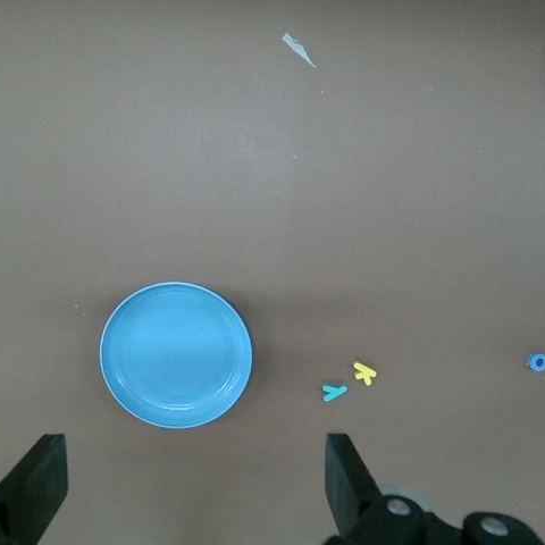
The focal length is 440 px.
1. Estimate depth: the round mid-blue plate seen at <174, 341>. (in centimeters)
58.5 centimeters
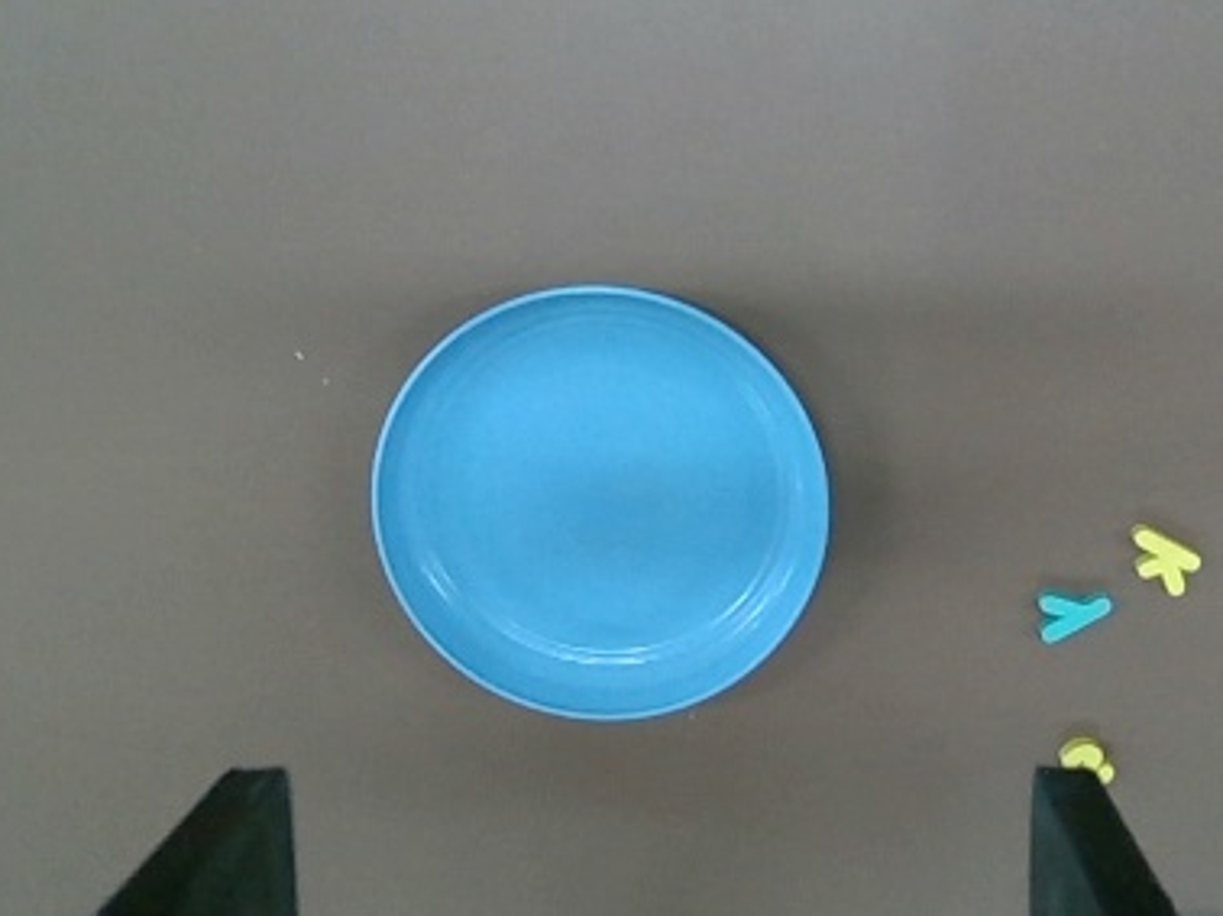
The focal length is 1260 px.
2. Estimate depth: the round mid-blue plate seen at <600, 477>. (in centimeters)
55.5 centimeters
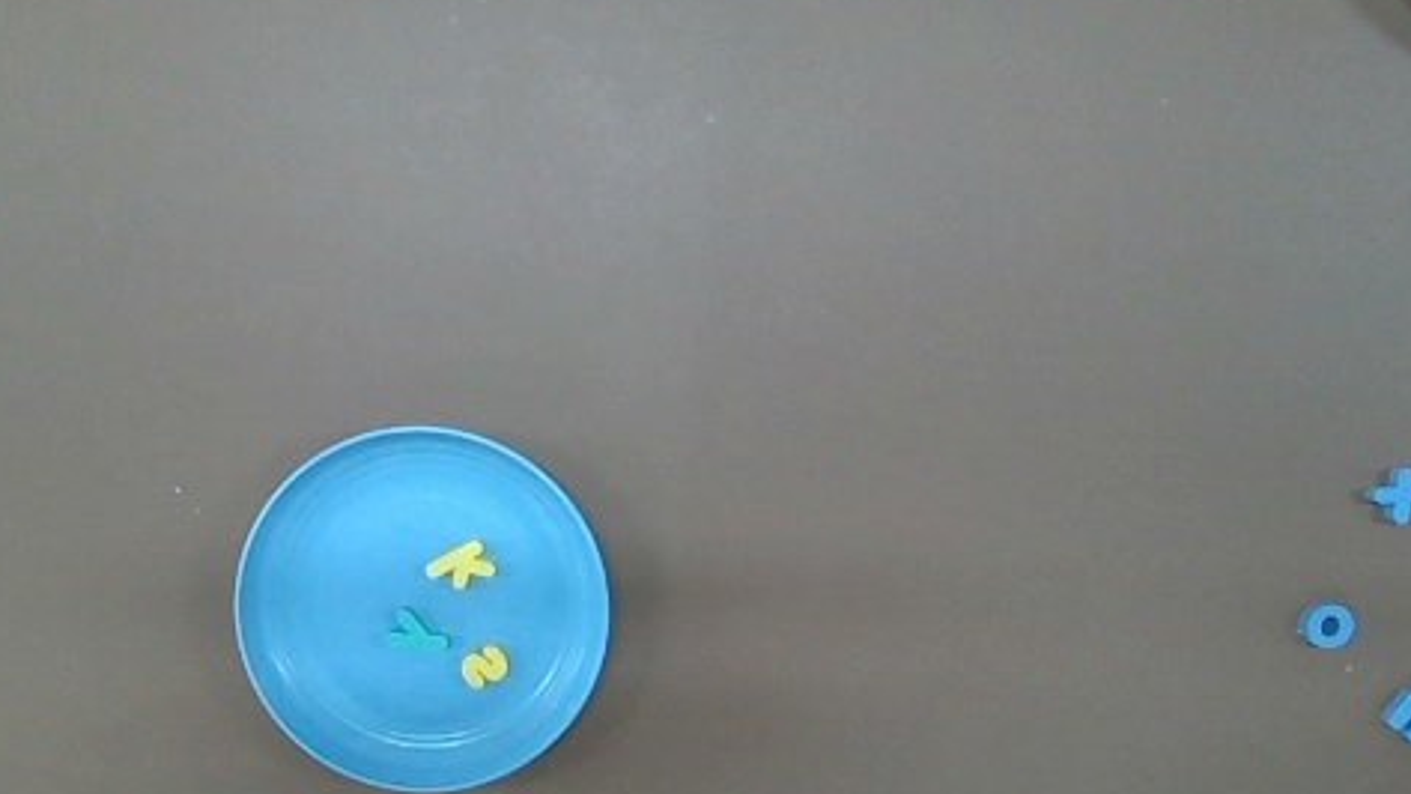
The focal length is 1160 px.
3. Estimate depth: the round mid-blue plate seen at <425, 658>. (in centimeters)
62.9 centimeters
